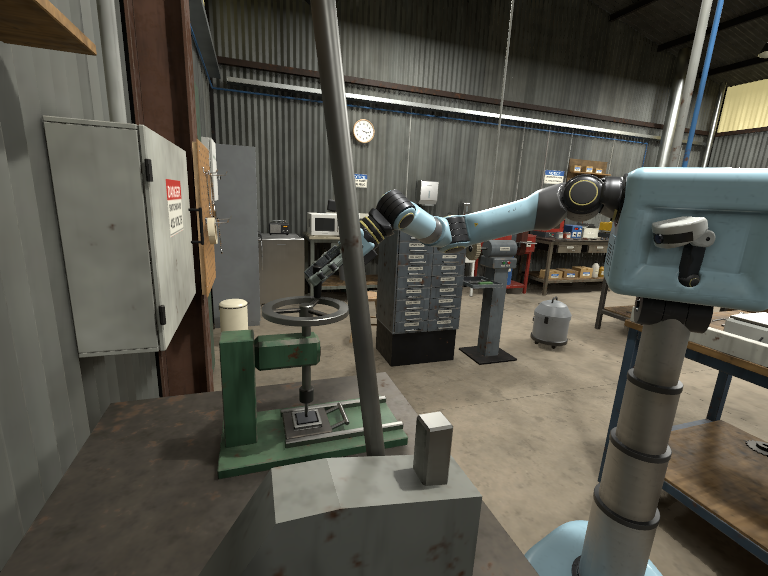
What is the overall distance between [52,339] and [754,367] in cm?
208.1

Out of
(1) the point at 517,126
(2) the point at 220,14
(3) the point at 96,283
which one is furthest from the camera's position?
(1) the point at 517,126

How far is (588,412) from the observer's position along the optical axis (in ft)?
8.63

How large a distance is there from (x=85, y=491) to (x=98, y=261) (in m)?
0.49

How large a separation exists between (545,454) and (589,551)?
1.10 m

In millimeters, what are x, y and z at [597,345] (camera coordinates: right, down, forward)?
(2212, 596, 3918)

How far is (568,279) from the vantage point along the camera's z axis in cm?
604.5

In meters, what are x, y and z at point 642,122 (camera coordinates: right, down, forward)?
(4.521, -2.894, 6.614)

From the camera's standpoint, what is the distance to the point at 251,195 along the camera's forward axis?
12.156 ft

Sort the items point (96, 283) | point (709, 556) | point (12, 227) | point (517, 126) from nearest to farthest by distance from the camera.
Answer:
point (12, 227)
point (96, 283)
point (709, 556)
point (517, 126)

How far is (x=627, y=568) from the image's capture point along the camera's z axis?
3.453ft

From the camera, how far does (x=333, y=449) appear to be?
2.447 feet

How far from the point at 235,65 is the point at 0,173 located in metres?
4.64

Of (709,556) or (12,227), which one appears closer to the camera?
(12,227)

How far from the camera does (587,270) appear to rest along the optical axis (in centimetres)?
618.8

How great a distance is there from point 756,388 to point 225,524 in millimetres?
4195

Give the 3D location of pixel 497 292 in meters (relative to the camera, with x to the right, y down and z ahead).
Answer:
(0.998, 0.040, 3.324)

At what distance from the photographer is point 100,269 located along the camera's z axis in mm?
878

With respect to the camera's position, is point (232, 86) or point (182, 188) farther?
point (232, 86)

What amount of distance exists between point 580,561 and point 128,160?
1.68 meters

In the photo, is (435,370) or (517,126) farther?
(517,126)

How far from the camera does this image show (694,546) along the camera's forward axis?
161.6cm

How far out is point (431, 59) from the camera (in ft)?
17.25
